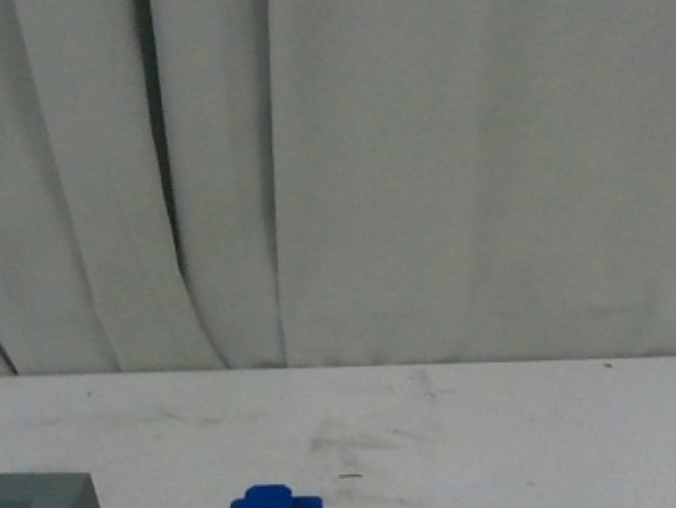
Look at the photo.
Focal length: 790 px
distance from camera to the surface at (215, 300): 0.580 m
camera-to-surface at (10, 260) distance: 0.574 m
point-to-point distance the surface at (349, 444)–the surface at (168, 235): 0.187 m
the surface at (509, 243) camera range: 0.548 m
